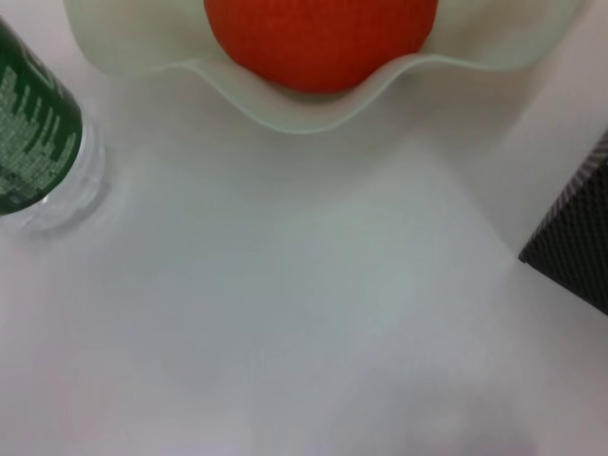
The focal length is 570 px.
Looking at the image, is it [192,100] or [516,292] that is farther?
[192,100]

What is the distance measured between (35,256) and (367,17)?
0.155 m

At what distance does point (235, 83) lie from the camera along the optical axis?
0.189 m

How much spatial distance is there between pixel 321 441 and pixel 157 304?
79 mm

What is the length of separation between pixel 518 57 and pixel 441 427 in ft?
0.415

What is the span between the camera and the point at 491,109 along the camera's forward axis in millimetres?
229

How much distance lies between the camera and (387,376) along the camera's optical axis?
0.661 feet

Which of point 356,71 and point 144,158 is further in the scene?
point 144,158

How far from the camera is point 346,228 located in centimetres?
22.0

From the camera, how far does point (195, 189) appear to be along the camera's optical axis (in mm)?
231

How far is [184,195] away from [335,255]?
0.066 m

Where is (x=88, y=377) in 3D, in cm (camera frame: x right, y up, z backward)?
(-8.1, -5.4, -21.2)

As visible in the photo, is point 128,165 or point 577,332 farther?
point 128,165

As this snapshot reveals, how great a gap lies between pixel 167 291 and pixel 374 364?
8.2cm

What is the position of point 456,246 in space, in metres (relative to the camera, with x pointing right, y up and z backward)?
(0.054, -0.006, -0.213)

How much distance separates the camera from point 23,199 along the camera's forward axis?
199 mm

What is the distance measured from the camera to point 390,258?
0.214 metres

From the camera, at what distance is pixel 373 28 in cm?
18.9

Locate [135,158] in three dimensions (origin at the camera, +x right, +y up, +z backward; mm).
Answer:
(-72, 29, -238)

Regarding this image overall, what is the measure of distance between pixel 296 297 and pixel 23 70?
116mm

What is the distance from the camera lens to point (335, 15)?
0.603 ft
